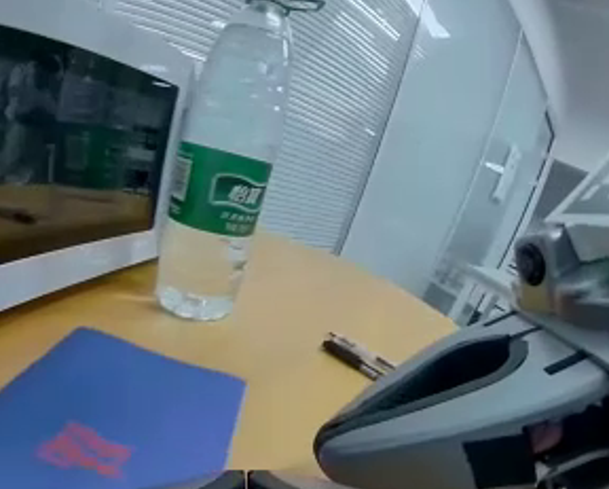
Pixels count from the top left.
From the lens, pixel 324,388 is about 26 cm away.
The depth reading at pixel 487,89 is 190 cm.
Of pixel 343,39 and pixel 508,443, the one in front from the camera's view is pixel 508,443.
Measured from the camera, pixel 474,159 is 210 cm away.
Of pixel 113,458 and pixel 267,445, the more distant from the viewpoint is pixel 267,445.
